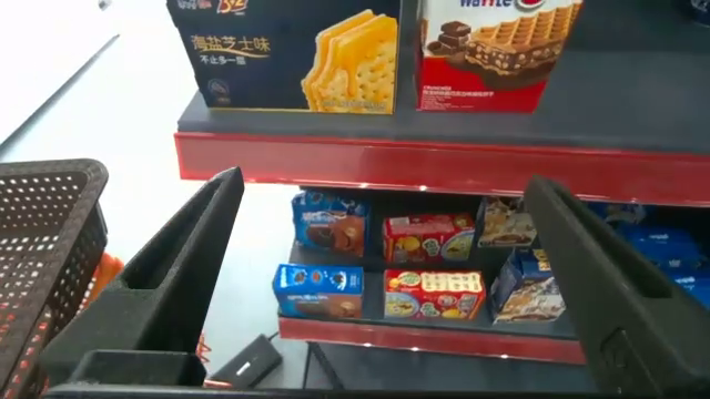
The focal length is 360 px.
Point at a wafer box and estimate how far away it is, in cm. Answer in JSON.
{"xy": [492, 43], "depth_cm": 24.3}
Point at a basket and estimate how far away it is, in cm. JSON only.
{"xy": [60, 269], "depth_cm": 27.4}
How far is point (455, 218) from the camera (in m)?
0.60
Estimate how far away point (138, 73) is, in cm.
196.3
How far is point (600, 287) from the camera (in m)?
0.09
